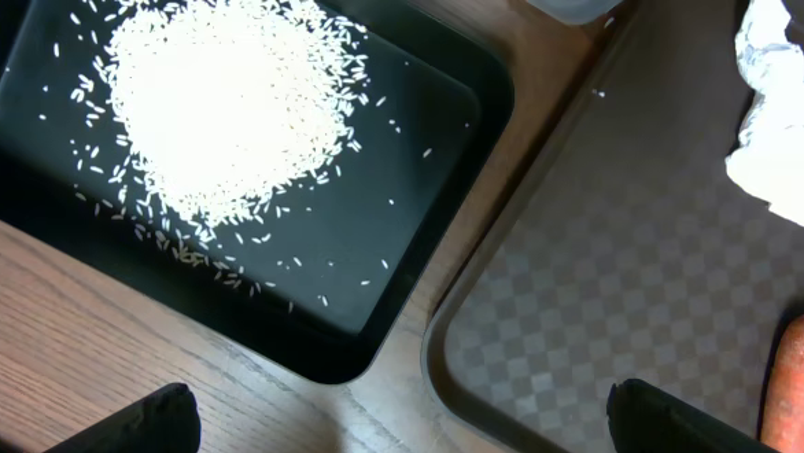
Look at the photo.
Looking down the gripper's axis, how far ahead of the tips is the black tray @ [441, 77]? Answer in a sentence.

In the gripper's forward direction, the gap from the tips to the black tray @ [441, 77] measures 19.3 cm.

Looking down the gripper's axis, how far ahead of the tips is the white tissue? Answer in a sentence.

In the gripper's forward direction, the gap from the tips to the white tissue measures 16.8 cm.

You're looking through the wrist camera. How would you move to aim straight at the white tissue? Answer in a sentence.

The horizontal and vertical correction to target the white tissue is 21.1 cm right and 0.7 cm up.

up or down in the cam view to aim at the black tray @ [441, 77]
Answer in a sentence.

Per the wrist feed, pointing the jaws at the black tray @ [441, 77] needs a move up.

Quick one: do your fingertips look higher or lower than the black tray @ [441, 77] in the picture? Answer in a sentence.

The fingertips are lower in the picture.

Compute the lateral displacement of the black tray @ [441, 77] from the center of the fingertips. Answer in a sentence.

The side-to-side move that centers the gripper on the black tray @ [441, 77] is 2.3 cm right.

